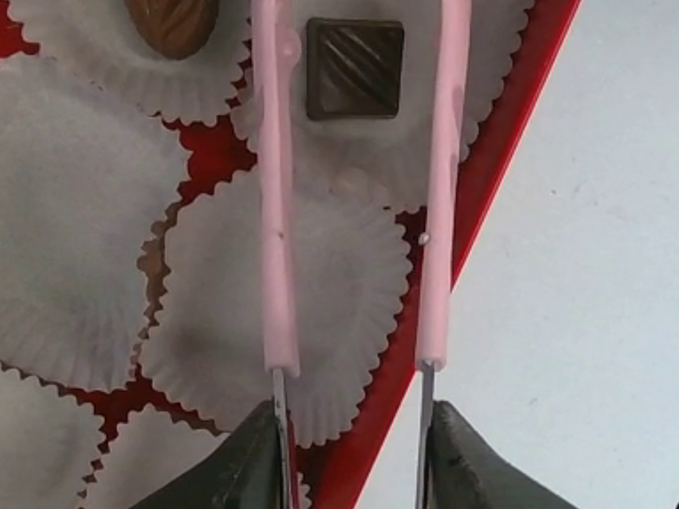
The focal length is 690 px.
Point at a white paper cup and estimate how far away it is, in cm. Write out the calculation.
Position in the image: (61, 176)
Endpoints: (10, 364), (87, 85)
Apparent span = √((87 − 10)² + (364 − 85)²) = 289 px
Real span ≈ 8.3 cm
Depth = focal length × real span / apparent span = 690 × 8.3 / 289 = 19.8 cm
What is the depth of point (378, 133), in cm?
19.5
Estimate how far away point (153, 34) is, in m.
0.18
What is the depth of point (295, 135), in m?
0.19
